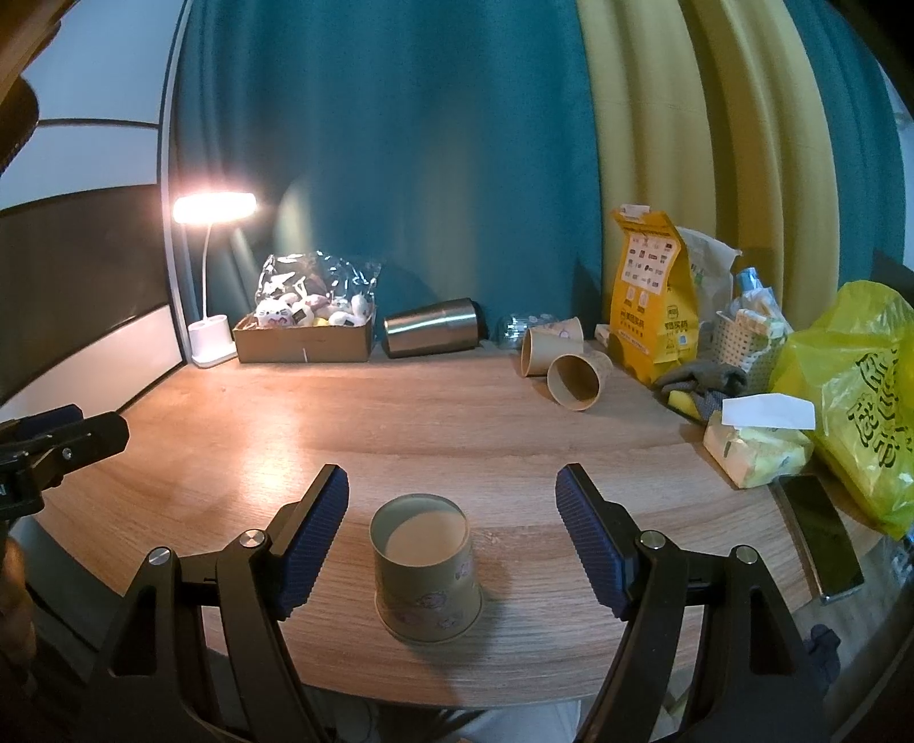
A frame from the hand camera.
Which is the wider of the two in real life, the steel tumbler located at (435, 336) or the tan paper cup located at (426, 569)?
steel tumbler
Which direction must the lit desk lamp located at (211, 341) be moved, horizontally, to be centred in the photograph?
right
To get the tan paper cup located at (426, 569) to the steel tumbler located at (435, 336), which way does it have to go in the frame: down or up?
up
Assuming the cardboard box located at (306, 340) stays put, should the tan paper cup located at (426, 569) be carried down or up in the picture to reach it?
up
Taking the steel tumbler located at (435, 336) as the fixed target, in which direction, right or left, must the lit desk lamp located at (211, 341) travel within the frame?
right
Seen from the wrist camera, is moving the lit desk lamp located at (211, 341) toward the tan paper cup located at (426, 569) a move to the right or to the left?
right
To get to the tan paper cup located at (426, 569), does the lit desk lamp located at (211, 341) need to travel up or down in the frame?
down
